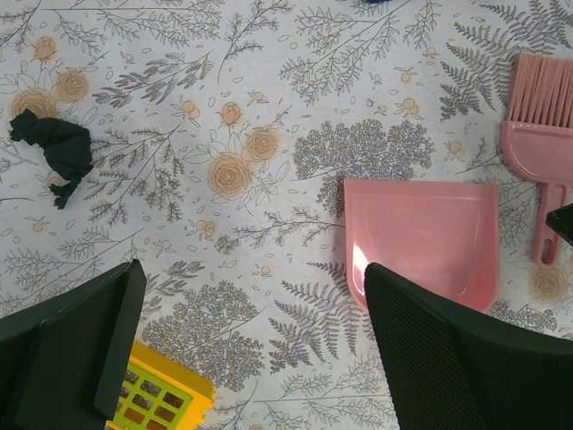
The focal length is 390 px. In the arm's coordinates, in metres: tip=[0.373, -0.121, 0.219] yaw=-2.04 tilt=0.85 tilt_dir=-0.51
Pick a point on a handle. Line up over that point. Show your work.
Handle: pixel (554, 197)
Going straight down, the gripper lands at: (242, 233)
Error right in the image ≈ 0.299 m
Error up in the image ≈ 0.035 m
Image right, in the arm's axes = (cos(yaw), sin(yaw)) = (cos(-2.04), sin(-2.04)) = (-0.452, -0.892)
Image up, in the arm's axes = (-sin(yaw), cos(yaw)) = (0.892, -0.452)
Move = error right × image right + error up × image up = 0.299 × (-0.452, -0.892) + 0.035 × (0.892, -0.452) = (-0.104, -0.283) m
New position = tip + move = (0.373, -0.121) + (-0.104, -0.283) = (0.269, -0.404) m
Length of the move = √((-0.104)² + (-0.283)²) = 0.302 m
Already lined up (within 0.02 m)? 0.302 ≥ 0.02, so no
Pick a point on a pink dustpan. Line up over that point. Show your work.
Pink dustpan: pixel (420, 224)
Going straight down, the gripper lands at: (242, 233)
Error right in the image ≈ 0.168 m
Error up in the image ≈ 0.009 m
Image right, in the arm's axes = (cos(yaw), sin(yaw)) = (cos(-2.04), sin(-2.04)) = (-0.452, -0.892)
Image up, in the arm's axes = (-sin(yaw), cos(yaw)) = (0.892, -0.452)
Move = error right × image right + error up × image up = 0.168 × (-0.452, -0.892) + 0.009 × (0.892, -0.452) = (-0.068, -0.154) m
New position = tip + move = (0.373, -0.121) + (-0.068, -0.154) = (0.305, -0.275) m
Length of the move = √((-0.068)² + (-0.154)²) = 0.168 m
Already lined up (within 0.02 m)? 0.168 ≥ 0.02, so no
